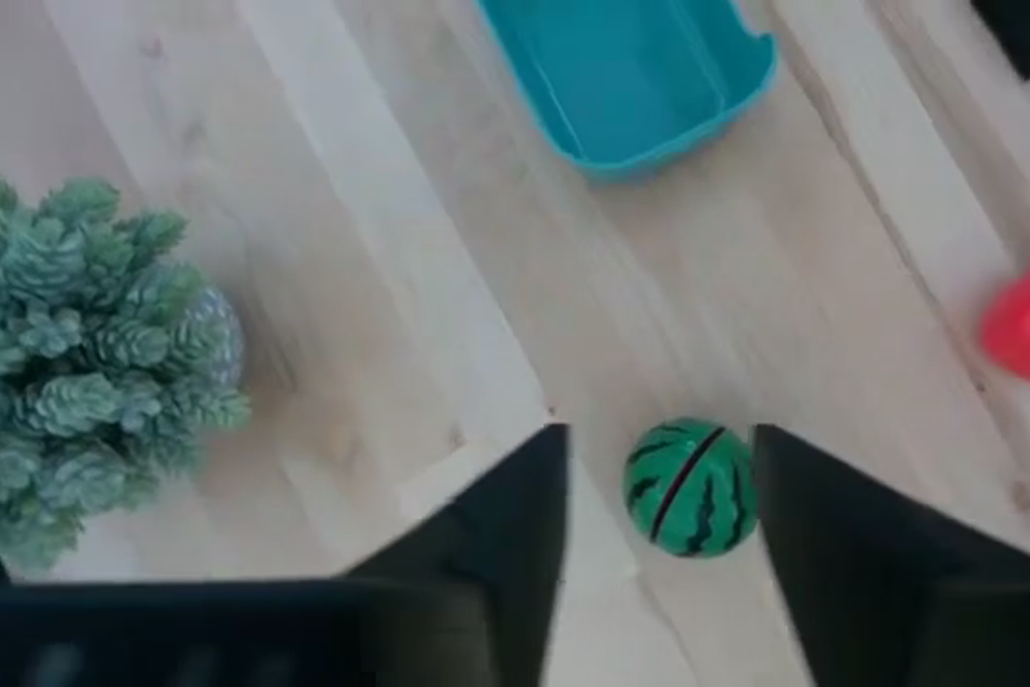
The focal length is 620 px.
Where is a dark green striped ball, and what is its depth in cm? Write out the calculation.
Pixel: (691, 499)
Opposite edges: (690, 418), (690, 556)
Span in pixels = 556 - 418 = 138 px
Real span ≈ 5.6 cm
Depth = focal length · real span / span in pixels = 620 · 5.6 / 138 = 25.2 cm
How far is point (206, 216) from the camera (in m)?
0.318
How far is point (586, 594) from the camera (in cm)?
30.2
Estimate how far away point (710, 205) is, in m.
0.303
